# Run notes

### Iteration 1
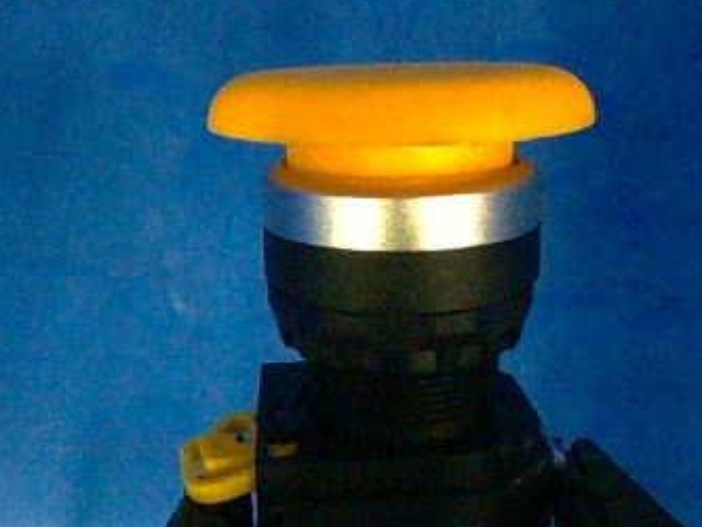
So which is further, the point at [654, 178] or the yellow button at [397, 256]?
The point at [654, 178]
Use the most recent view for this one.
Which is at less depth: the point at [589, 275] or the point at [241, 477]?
The point at [241, 477]
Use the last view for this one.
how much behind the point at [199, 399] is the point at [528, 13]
Approximately 3.5 centimetres

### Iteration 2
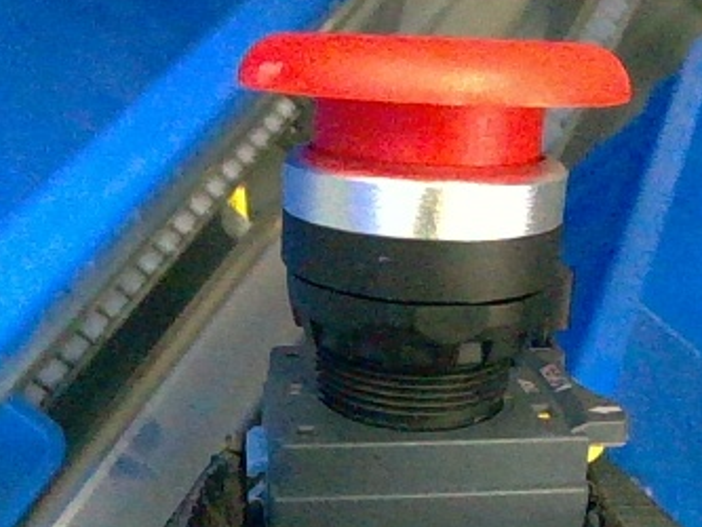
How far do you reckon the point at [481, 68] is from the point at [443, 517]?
Approximately 4.3 centimetres
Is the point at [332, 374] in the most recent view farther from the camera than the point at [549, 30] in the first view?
No
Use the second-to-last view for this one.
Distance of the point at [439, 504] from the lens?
Approximately 8.4 centimetres
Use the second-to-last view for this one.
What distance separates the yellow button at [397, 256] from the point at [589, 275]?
Approximately 15.8 centimetres
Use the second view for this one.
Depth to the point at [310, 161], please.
Approximately 8.0 centimetres
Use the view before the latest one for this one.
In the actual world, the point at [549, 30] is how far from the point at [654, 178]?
Approximately 5.1 centimetres
